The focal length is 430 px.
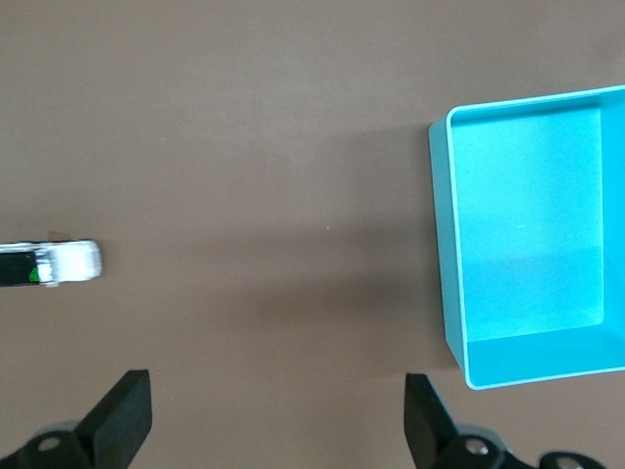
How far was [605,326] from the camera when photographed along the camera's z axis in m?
0.587

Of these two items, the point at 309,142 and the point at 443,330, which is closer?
the point at 309,142

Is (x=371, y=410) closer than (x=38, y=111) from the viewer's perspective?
No

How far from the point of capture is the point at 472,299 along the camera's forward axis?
0.585 metres

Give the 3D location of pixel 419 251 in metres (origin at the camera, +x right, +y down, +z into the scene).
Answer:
(0.141, 0.022, 0.570)

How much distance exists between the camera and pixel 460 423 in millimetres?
613

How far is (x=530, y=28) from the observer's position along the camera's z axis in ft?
1.721

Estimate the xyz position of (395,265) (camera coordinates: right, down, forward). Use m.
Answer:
(0.109, 0.041, 0.573)

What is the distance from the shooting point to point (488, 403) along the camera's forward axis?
23.97 inches

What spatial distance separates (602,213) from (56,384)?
77.1 centimetres

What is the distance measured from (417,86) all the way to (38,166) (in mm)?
487

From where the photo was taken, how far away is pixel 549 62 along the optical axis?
0.532m

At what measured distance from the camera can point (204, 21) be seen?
51.5 centimetres

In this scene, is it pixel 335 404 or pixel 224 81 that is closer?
pixel 224 81

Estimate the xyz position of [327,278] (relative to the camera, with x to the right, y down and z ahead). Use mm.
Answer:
(19, 58, 573)

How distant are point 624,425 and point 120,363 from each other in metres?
0.714

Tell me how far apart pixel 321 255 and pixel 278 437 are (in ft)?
0.876

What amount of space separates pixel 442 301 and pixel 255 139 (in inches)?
12.80

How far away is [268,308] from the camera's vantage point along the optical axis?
0.579 m

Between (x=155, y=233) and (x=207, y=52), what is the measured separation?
9.29 inches

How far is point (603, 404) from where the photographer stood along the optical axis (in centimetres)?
61.3
